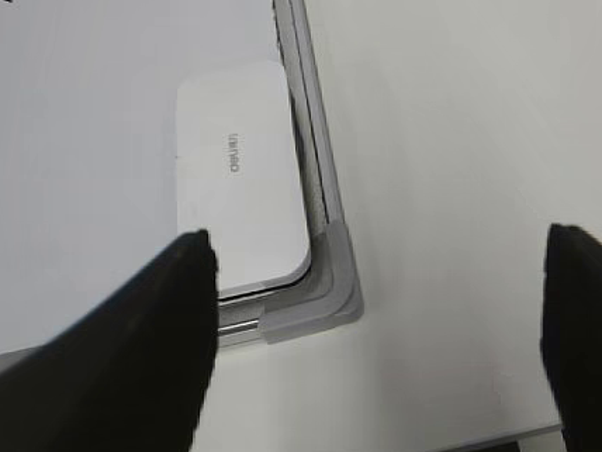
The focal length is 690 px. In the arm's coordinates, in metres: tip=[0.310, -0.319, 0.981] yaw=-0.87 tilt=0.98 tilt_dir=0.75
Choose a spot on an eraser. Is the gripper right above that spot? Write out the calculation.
Eraser: pixel (237, 173)
Where the gripper would land: (409, 448)
Error right in the image ~ -0.085 m
Error up in the image ~ 0.132 m
Image right, in the arm's axes = (cos(yaw), sin(yaw)) = (cos(-0.87), sin(-0.87)) = (0.645, -0.764)
Image up, in the arm's axes = (-sin(yaw), cos(yaw)) = (0.764, 0.645)
Move = error right * image right + error up * image up = -0.085 * (0.645, -0.764) + 0.132 * (0.764, 0.645) = (0.046, 0.150) m
New position = tip + move = (0.310, -0.319) + (0.046, 0.150) = (0.356, -0.169) m
Length of the move = sqrt(0.046**2 + 0.150**2) = 0.157 m
Lined up (within 0.02 m)? 0.157 >= 0.02, so no
